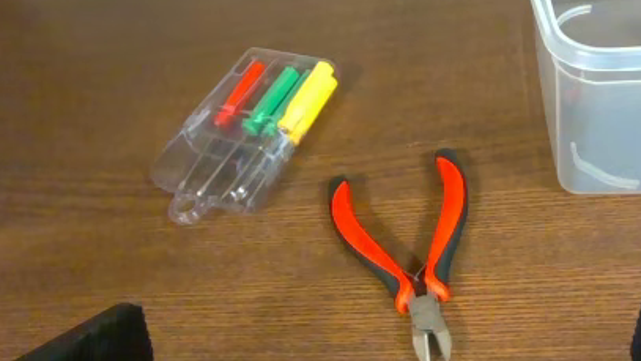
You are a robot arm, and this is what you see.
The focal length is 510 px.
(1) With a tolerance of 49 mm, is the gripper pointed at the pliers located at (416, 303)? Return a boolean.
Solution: false
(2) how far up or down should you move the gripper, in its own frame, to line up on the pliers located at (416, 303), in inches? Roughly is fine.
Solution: 3 in down.
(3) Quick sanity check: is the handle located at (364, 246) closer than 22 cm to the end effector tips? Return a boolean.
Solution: true
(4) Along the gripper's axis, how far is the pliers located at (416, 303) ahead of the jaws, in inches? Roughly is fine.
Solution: 4 in.
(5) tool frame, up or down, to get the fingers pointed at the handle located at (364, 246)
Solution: Down.
